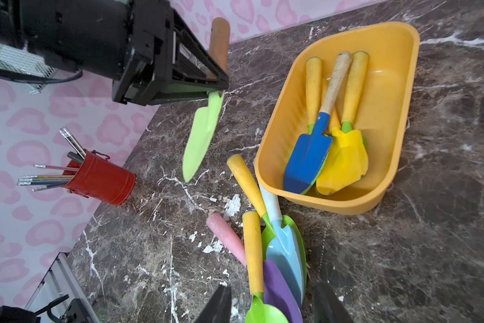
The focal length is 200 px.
**Question:** Counting pixel columns from the left edge, does the yellow shovel at (x=345, y=167) sit in a higher-numbered column than the yellow handle at (x=235, y=162)?
A) no
B) yes
**Answer:** B

**Question:** When the yellow shovel at (x=345, y=167) is pulled away from the yellow handle at (x=235, y=162), which side of the yellow shovel at (x=345, y=167) goes last, left or right?
A) left
B) right
**Answer:** A

